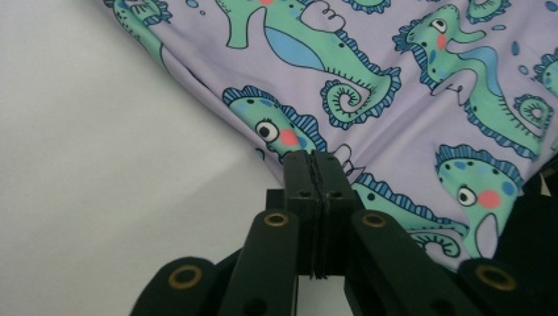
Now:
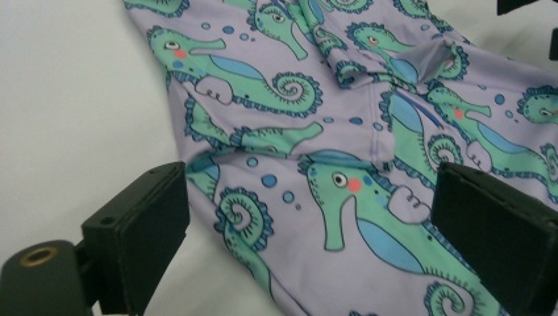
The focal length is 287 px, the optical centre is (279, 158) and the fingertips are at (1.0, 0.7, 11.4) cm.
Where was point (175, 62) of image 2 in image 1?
out of view
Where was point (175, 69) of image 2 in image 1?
out of view
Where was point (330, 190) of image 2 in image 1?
[240, 1]
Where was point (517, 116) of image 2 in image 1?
out of view
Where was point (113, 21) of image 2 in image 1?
out of view
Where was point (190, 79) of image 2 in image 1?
out of view
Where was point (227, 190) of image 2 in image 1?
out of view
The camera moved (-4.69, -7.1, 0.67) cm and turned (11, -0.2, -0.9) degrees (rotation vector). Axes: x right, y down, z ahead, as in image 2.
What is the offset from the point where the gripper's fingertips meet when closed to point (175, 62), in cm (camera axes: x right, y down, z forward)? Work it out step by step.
In image 1: out of view, so can't triangulate
Estimated depth ≈ 17.2 cm
Right of the camera = (x − centre x) × depth / focal length = (175 − 279) × 17.2 / 287 = -6.2 cm
Down from the camera = (y − centre y) × depth / focal length = (62 − 158) × 17.2 / 287 = -5.8 cm
From the fingertips = (right, down, depth) − fingertips = (-6.2, -5.8, 17.2) − (1.0, 0.7, 11.4) = (-7.2, -6.5, 5.8) cm
Between the fingers? no
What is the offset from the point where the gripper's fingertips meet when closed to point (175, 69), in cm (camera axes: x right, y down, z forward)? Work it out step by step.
In image 1: out of view, so can't triangulate
Estimated depth ≈ 16.9 cm
Right of the camera = (x − centre x) × depth / focal length = (175 − 279) × 16.9 / 287 = -6.1 cm
Down from the camera = (y − centre y) × depth / focal length = (69 − 158) × 16.9 / 287 = -5.2 cm
From the fingertips = (right, down, depth) − fingertips = (-6.1, -5.2, 16.9) − (1.0, 0.7, 11.4) = (-7.1, -5.9, 5.5) cm
Between the fingers? no
